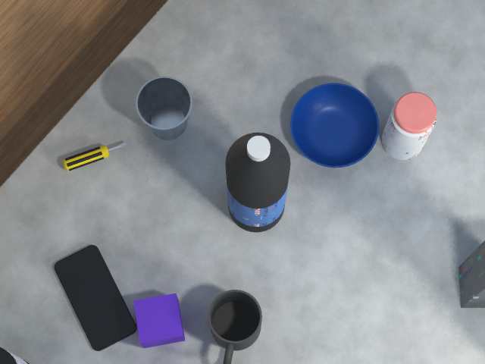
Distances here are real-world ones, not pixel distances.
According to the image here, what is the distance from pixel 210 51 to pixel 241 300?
40.8 cm

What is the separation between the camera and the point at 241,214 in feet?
5.393

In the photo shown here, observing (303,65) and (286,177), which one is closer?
(286,177)

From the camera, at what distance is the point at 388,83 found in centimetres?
179.2

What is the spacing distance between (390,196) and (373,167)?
52 mm

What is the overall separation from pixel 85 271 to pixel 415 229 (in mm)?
510

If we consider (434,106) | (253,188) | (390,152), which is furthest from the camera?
(390,152)

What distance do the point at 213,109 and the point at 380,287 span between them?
383mm

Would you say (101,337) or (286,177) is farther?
(101,337)

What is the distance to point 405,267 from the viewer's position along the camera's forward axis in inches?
67.54

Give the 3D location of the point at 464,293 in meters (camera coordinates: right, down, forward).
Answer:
(0.330, 0.166, 1.667)

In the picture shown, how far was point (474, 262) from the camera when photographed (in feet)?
5.231

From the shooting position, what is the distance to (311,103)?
1762mm

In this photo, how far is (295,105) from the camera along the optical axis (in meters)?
1.739

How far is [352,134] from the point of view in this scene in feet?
5.793

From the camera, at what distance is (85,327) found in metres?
1.684

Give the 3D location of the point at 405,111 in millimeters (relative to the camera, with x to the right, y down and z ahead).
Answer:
(236, -101, 1626)
